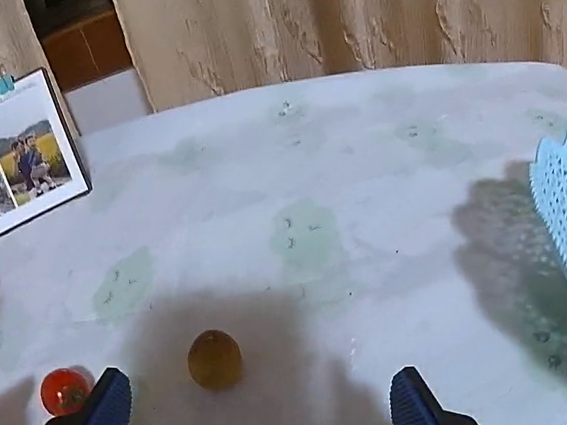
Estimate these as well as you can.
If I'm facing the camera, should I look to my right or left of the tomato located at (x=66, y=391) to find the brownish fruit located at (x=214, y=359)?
Left
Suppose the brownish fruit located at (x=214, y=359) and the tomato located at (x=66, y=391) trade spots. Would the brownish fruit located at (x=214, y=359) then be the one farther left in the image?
Yes
